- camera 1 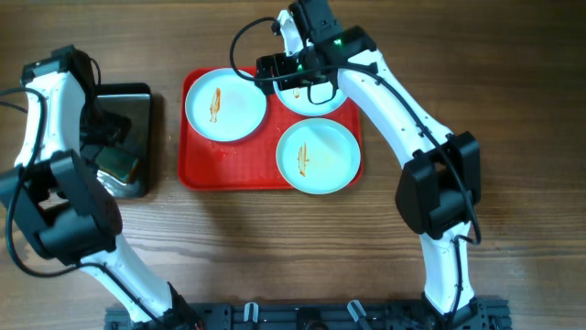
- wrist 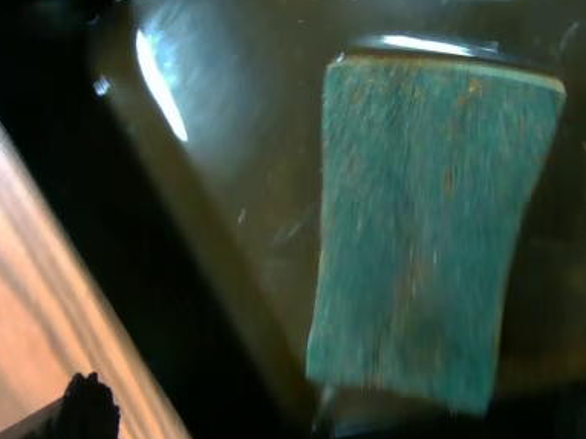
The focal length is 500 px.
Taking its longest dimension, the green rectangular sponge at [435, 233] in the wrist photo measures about 10.6 cm.
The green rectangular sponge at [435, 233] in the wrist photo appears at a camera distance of 13.5 cm.
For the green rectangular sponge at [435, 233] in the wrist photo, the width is 5.4 cm.
